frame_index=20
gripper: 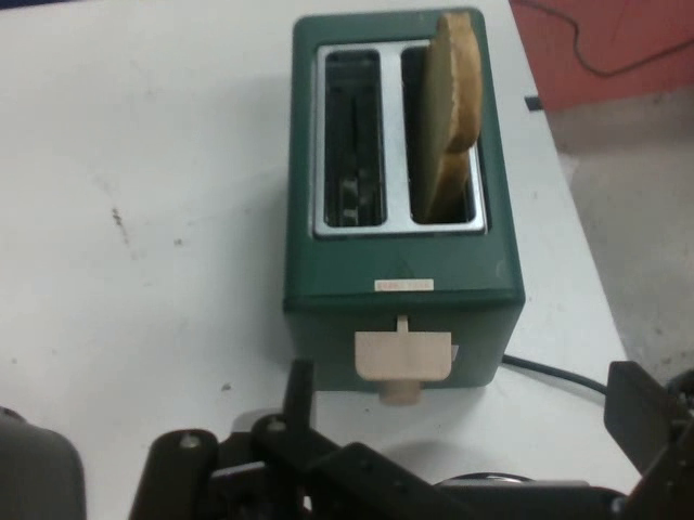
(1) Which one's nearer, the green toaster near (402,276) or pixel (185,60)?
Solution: the green toaster near (402,276)
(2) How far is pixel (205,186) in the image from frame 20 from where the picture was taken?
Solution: 57.2 cm
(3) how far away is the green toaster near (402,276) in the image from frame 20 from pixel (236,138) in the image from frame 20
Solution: 30.6 cm
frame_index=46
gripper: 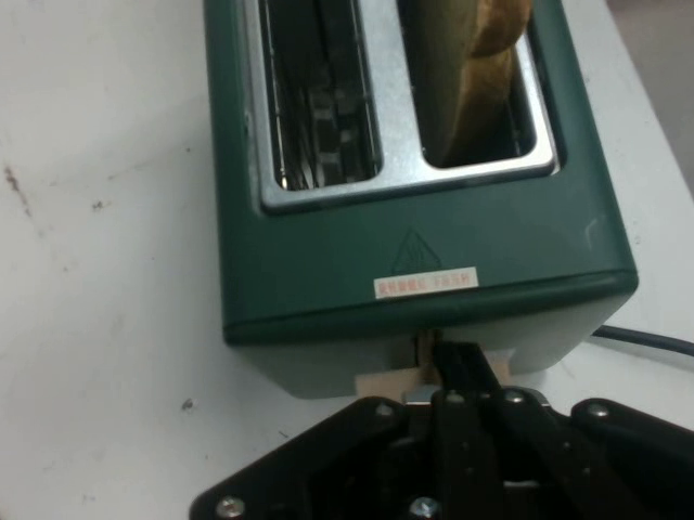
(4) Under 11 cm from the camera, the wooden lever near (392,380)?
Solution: no
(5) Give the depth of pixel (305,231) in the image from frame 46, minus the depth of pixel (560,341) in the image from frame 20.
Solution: -28.4 cm
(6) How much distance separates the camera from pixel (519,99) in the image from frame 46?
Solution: 21.4 cm
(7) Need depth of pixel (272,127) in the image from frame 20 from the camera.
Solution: 59.9 cm
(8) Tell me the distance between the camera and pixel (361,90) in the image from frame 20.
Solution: 42.6 cm
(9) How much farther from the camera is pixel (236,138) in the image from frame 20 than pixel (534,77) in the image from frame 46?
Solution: 38.2 cm
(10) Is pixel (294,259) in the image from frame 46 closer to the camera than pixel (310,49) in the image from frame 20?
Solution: yes
